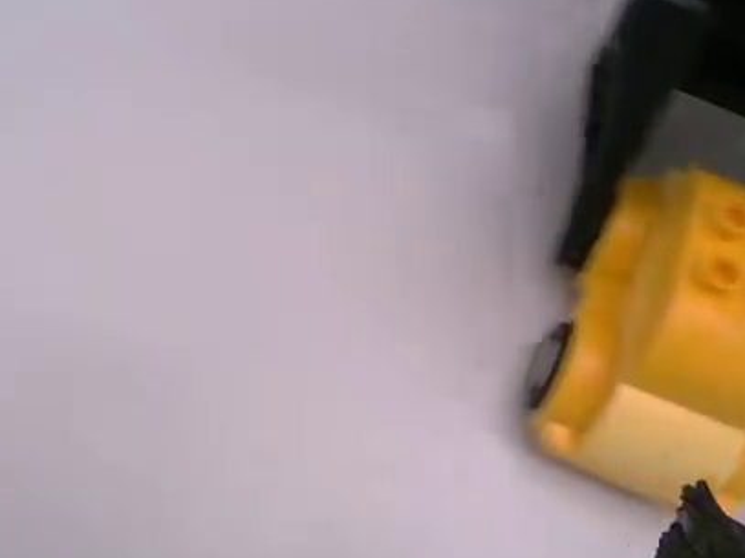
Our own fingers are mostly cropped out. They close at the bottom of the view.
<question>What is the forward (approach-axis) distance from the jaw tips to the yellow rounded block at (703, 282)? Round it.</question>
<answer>Around 9 centimeters forward.</answer>
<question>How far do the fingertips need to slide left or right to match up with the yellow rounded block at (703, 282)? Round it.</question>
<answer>10 centimeters right, roughly.</answer>
